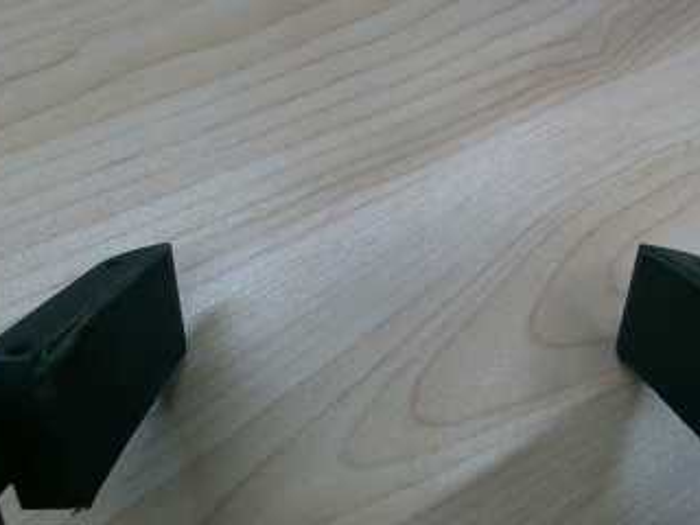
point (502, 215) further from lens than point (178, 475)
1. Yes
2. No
1
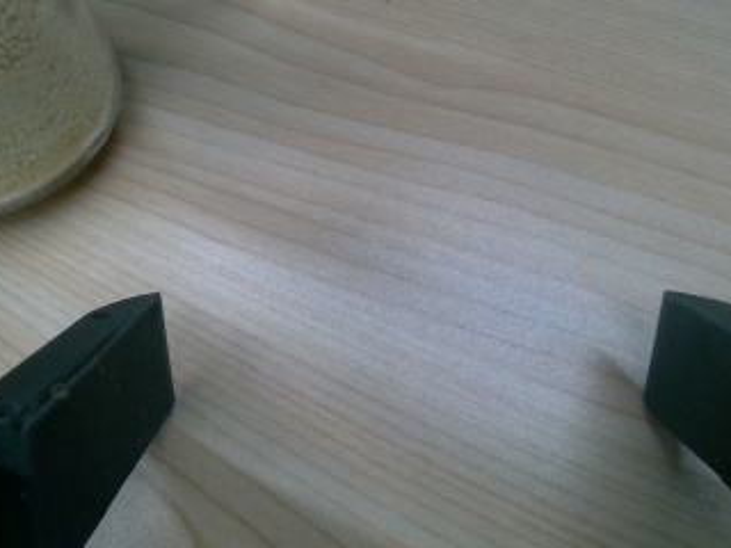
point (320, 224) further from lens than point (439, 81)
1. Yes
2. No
2
